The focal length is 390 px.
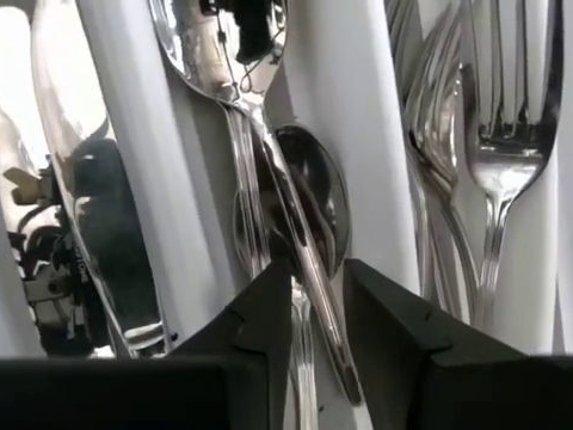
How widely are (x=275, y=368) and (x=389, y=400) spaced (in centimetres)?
2.4

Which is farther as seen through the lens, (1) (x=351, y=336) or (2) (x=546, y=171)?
(2) (x=546, y=171)

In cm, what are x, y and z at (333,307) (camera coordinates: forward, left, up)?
(12.6, -1.5, -3.0)

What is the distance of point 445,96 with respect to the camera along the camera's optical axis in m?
0.132

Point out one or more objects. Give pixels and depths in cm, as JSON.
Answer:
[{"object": "spoon", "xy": [257, 120], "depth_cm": 10.6}]

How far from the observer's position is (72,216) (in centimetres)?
10.5

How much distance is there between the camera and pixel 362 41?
105mm

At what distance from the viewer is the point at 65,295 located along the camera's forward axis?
4.24 inches

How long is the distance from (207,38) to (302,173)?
0.044 m

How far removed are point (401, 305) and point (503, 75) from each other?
94 mm

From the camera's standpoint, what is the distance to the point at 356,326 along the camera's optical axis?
0.093 meters

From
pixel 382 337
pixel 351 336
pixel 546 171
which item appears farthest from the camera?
pixel 546 171

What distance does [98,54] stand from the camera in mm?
96

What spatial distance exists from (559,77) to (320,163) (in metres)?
0.081

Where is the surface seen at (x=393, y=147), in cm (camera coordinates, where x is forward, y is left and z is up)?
(10.9, -3.0, 1.9)

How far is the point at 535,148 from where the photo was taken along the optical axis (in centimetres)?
12.9

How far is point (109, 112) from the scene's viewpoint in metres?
0.102

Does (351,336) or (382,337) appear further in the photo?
(351,336)
